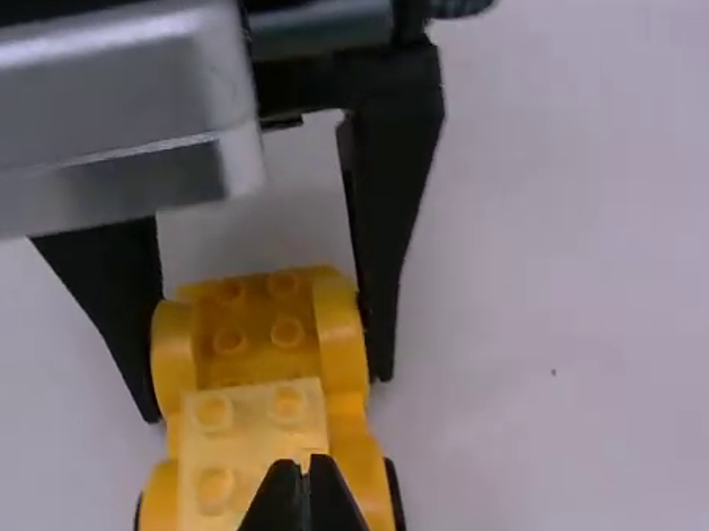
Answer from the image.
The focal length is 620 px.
**If I'm looking through this camera, how far away is the pale-yellow four-stud brick near column 214, row 456, in millimeters? A rough figure will do.**
132mm

**how far away is the spot at column 113, row 465 from the camera in this shot
Use millimeters. A rough figure will do.**
169mm

**what is distance of the spot at column 71, row 451 to the camera
Use millimeters. A rough figure will do.**
171mm

**Say which is nearer to the lens: the spot at column 601, row 142 or the spot at column 659, row 448.**
the spot at column 659, row 448

**How far back from the lens is the spot at column 555, row 249, in millimeters? A rough figure will do.**
219mm

